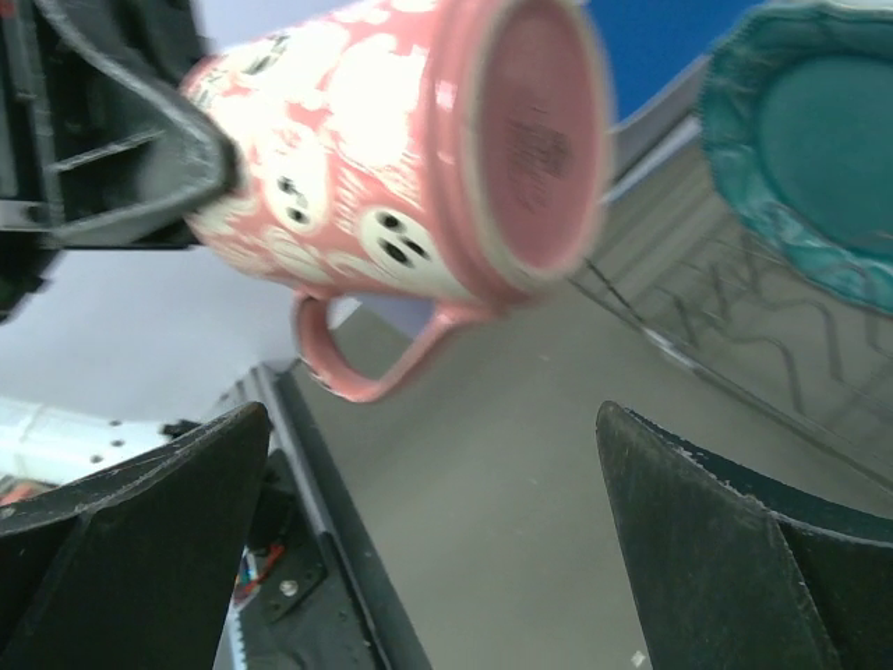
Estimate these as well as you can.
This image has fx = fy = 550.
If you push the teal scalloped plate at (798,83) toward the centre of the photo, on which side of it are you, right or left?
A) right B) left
A
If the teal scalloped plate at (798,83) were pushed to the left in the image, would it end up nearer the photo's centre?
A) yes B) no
A
